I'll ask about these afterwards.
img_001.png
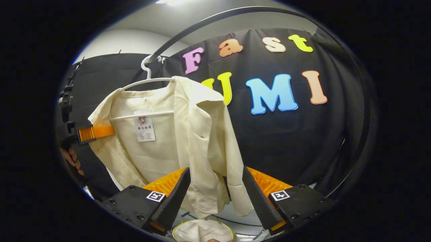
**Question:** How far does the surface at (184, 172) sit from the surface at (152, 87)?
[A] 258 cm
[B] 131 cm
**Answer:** B

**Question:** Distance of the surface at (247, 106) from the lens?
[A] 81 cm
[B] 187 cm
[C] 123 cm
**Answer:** A

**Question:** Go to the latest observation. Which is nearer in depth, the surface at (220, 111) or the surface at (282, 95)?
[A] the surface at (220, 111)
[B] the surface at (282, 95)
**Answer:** A

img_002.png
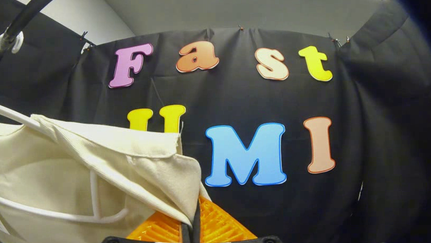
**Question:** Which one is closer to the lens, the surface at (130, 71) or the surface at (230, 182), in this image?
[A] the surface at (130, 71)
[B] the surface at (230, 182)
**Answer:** B

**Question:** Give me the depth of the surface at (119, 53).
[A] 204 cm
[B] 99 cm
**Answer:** B

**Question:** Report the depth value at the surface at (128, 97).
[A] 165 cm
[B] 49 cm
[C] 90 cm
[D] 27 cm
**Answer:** C

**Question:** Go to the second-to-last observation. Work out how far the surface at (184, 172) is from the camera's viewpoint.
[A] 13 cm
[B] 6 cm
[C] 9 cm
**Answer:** A

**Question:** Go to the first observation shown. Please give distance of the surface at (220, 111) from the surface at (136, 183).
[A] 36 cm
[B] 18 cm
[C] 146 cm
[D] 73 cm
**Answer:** A

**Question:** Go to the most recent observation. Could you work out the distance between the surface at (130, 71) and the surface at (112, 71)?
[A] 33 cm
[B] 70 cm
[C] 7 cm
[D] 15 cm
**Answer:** D

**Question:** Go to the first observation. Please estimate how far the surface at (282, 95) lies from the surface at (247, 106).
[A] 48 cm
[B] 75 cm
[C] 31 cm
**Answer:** C

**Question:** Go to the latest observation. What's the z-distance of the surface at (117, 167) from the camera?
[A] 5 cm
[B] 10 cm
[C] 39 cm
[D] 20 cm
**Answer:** B

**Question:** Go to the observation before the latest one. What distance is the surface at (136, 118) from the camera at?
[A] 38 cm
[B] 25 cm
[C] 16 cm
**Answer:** B

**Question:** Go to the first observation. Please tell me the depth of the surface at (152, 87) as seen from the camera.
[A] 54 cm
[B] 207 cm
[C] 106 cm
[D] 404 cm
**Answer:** C

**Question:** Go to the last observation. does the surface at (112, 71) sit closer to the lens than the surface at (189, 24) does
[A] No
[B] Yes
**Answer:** B

